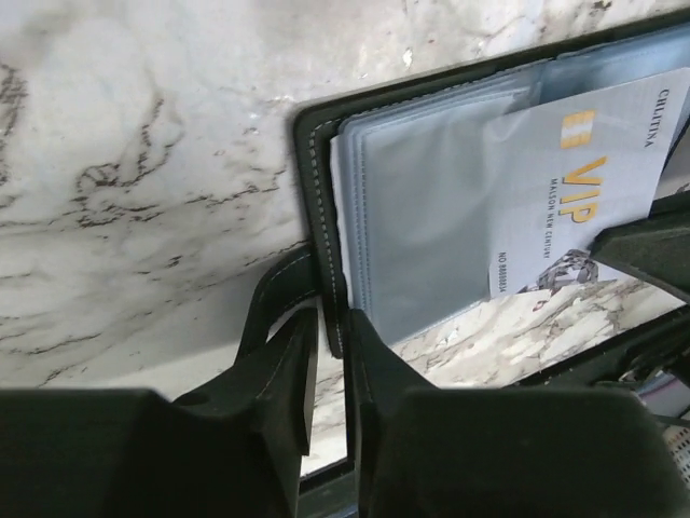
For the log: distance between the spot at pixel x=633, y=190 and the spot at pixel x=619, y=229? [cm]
1.5 centimetres
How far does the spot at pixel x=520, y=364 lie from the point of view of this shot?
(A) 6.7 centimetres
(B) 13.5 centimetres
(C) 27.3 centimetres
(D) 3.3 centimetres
C
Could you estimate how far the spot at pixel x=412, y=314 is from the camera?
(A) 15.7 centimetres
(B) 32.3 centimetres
A
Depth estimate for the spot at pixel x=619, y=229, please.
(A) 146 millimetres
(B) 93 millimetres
A
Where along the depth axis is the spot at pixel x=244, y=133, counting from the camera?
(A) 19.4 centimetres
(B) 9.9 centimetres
B
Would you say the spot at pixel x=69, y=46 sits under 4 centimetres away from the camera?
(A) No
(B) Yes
A
